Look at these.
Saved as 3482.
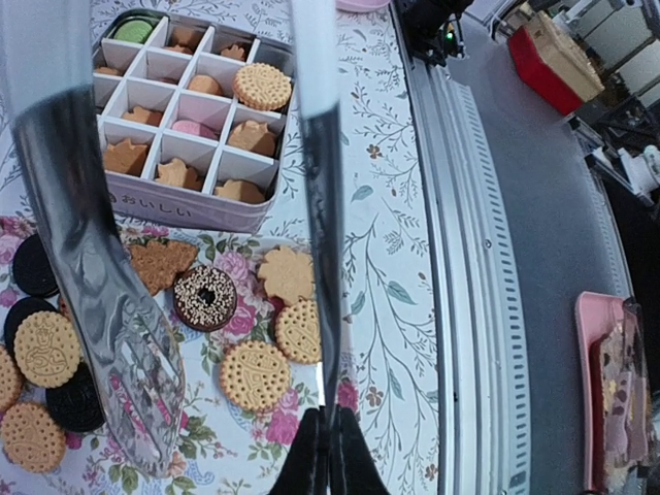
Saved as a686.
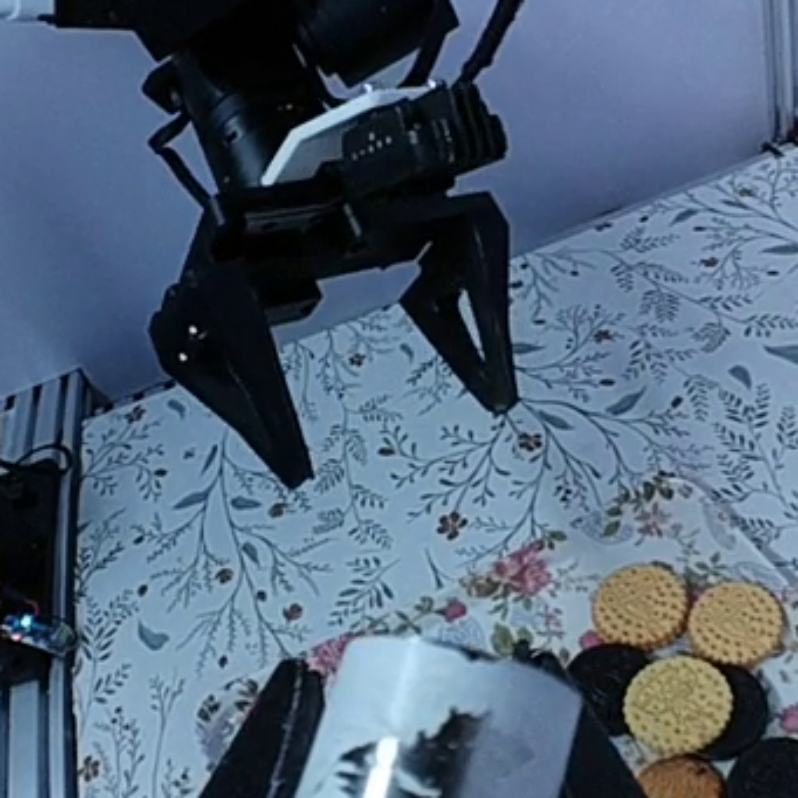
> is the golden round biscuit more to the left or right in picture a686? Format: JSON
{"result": "right"}
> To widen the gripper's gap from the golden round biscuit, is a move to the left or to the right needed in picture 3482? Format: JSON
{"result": "right"}
